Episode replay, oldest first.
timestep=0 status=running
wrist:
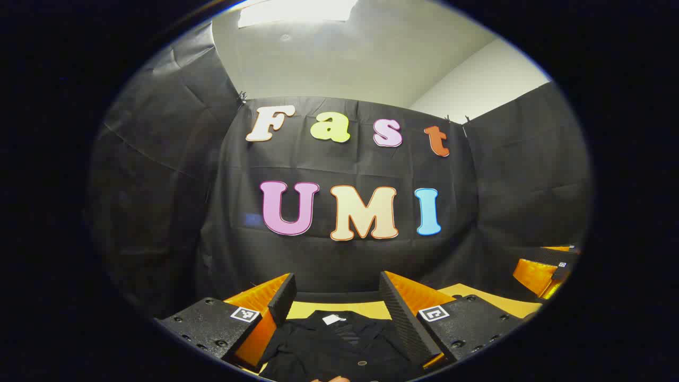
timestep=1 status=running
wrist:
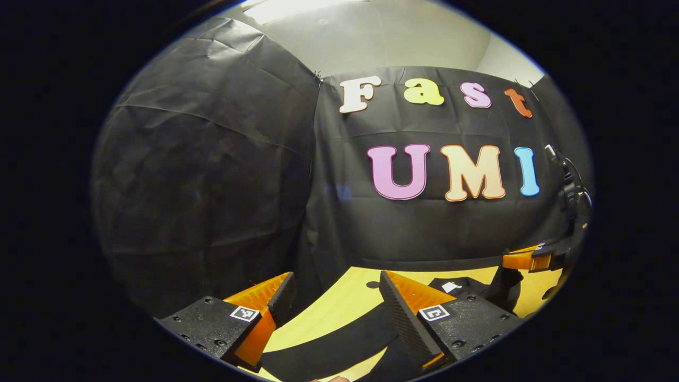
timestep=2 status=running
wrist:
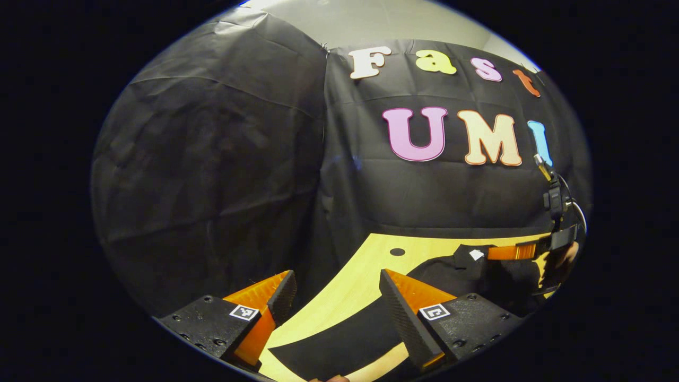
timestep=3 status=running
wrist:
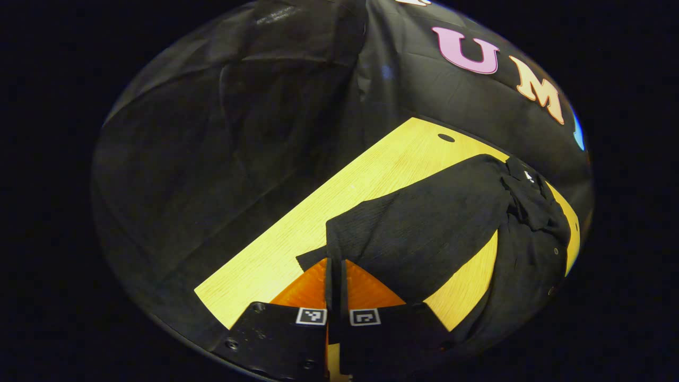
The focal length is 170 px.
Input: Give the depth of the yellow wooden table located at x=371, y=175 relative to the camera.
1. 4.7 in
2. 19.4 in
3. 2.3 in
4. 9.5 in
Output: 4
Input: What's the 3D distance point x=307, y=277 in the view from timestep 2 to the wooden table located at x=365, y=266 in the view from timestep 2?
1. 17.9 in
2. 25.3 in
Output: 1
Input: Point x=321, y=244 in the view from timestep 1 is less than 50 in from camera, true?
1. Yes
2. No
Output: 1
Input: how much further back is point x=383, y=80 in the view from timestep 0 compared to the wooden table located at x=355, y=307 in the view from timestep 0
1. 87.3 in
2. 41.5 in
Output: 2
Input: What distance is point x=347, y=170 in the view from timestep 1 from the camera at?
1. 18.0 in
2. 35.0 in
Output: 2
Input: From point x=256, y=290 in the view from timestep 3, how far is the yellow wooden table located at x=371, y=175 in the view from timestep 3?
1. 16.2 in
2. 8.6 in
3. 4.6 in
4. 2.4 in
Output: 2
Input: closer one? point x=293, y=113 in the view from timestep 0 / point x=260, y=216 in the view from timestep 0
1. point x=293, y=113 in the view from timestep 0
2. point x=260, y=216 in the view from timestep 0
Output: 2
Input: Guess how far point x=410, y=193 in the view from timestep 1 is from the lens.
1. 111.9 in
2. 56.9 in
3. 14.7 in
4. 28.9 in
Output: 4
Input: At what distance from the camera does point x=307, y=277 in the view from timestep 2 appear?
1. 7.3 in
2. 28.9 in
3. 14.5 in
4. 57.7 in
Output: 2
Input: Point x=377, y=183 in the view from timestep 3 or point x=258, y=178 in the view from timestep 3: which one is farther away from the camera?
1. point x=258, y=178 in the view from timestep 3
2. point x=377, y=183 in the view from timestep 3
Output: 1
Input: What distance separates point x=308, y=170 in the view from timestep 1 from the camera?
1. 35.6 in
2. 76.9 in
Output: 1
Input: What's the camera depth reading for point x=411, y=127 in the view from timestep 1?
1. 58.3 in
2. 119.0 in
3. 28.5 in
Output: 3
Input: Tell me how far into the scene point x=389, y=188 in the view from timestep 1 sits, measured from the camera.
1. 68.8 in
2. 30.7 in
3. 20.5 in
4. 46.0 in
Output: 2
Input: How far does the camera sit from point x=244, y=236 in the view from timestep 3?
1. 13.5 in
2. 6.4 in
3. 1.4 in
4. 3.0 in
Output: 1
